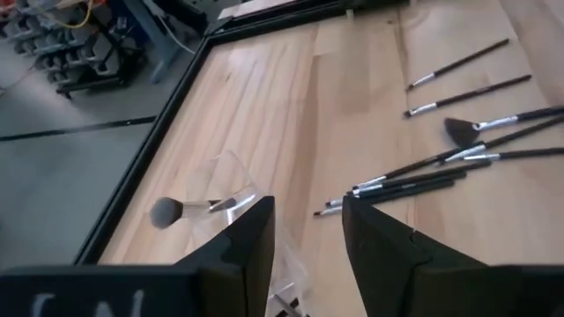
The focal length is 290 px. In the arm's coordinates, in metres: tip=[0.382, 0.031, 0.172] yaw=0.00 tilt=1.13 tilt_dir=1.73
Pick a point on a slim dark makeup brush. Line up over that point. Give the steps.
Slim dark makeup brush: pixel (502, 43)
Going straight down, the gripper lands: below the picture
Offset right in the picture: about 0.235 m
Offset up in the picture: about 0.300 m
Picture right, in the arm's axes = (cos(yaw), sin(yaw)) = (cos(0.00), sin(0.00)) = (1.000, 0.000)
Picture up, in the arm's axes = (-sin(yaw), cos(yaw)) = (0.000, 1.000)
Move = offset right * picture right + offset up * picture up = 0.235 * (1.000, 0.000) + 0.300 * (0.000, 1.000) = (0.235, 0.300) m
Target = tip + move = (0.382, 0.031) + (0.235, 0.300) = (0.617, 0.331) m
Distance to move = sqrt(0.235^2 + 0.300^2) = 0.381 m
Lined up before the move (within 0.02 m)? 0.381 >= 0.02, so no
